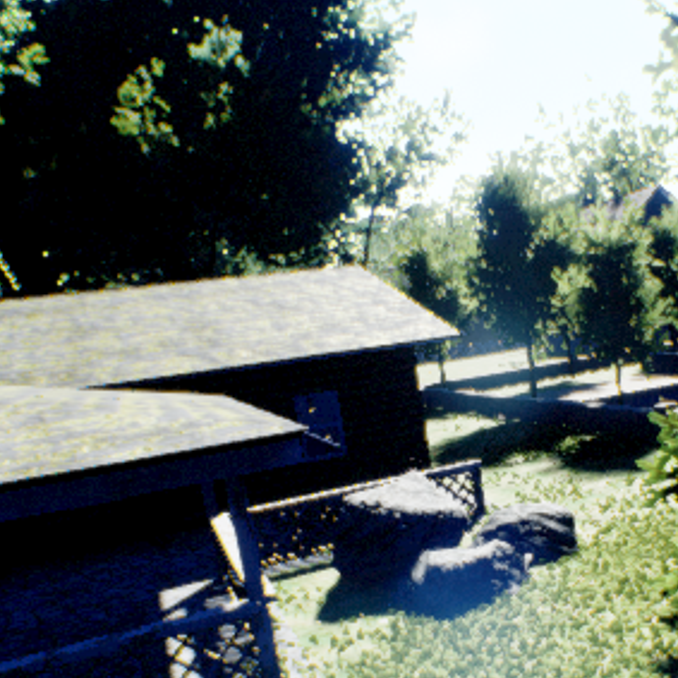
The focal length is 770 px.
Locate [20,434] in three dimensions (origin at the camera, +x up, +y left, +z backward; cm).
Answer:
(-110, 329, -887)

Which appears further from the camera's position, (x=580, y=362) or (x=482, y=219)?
(x=580, y=362)

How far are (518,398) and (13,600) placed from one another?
17.2 metres

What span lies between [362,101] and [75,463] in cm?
5851

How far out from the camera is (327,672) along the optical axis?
868 centimetres

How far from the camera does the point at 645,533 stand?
11.4 meters

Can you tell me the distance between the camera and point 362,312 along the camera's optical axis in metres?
19.7

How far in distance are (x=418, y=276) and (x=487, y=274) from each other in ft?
28.2

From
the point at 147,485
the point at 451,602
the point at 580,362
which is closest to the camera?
the point at 147,485

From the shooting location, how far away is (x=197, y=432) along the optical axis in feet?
27.3

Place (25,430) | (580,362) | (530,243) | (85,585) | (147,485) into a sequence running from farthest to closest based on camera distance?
(580,362) > (530,243) > (85,585) > (25,430) > (147,485)

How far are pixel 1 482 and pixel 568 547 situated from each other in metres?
7.75

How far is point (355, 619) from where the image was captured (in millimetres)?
10154

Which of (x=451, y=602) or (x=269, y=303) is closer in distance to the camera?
(x=451, y=602)

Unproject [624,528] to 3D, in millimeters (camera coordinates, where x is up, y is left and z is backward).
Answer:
(-3136, -4740, -11915)

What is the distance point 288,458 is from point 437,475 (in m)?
6.71

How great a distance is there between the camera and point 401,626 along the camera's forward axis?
967 cm

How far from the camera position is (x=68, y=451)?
8129 millimetres

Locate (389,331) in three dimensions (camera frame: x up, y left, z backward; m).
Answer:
(0.09, -1.23, -18.09)

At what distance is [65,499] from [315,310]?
1288cm

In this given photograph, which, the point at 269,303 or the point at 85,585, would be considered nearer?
the point at 85,585

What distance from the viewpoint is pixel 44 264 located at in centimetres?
5107

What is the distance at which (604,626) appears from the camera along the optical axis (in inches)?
327
